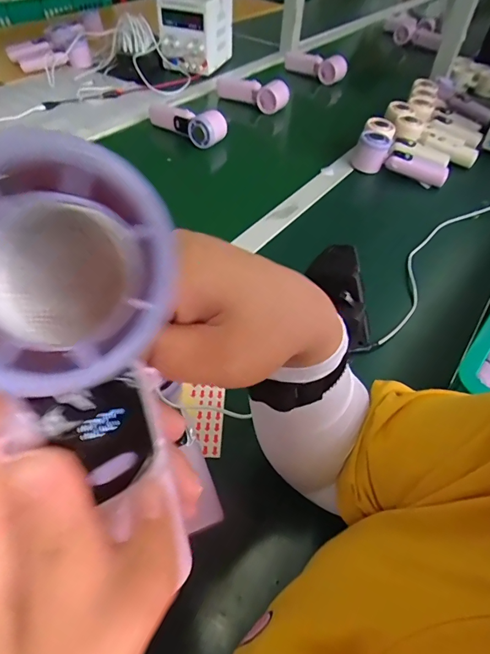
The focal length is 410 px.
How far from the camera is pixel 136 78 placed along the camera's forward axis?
98.0cm

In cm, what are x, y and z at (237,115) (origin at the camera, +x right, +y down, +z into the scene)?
(-1.9, -49.8, 96.2)

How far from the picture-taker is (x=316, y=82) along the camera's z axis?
109.5 cm

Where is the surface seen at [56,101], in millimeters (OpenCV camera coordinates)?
(-407, -486, 881)

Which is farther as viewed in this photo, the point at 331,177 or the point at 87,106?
the point at 87,106

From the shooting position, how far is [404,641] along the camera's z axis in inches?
7.56

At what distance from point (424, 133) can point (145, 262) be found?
864 mm

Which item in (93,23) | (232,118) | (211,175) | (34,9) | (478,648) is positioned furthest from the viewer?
(34,9)

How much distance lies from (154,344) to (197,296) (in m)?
0.023

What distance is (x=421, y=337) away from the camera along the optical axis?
0.681m

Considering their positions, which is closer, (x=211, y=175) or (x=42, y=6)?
(x=211, y=175)

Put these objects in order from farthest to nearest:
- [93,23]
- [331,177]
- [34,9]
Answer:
[34,9] → [93,23] → [331,177]

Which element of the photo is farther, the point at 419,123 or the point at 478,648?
the point at 419,123

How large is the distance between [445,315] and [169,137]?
0.633m

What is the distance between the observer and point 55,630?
0.101m

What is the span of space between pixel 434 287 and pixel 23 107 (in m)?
0.911

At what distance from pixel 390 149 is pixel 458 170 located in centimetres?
12.8

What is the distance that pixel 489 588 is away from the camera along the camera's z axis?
0.598 ft

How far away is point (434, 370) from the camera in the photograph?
0.698 metres

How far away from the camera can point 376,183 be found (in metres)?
0.742

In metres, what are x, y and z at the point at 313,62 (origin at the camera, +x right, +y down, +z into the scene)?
(0.176, -0.679, 1.047)

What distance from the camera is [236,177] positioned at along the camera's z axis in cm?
86.9
